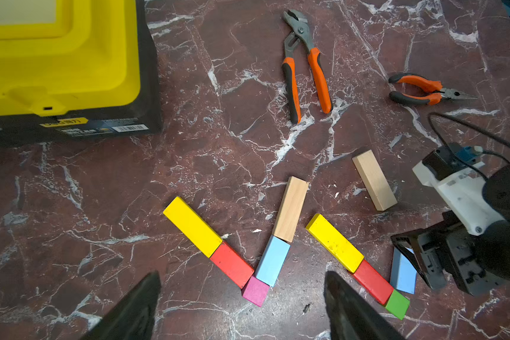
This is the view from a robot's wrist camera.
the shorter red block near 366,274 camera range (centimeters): 29.9
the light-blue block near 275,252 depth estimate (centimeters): 29.1
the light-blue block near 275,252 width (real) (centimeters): 3.2
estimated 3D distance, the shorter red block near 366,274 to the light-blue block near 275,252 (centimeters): 14.2
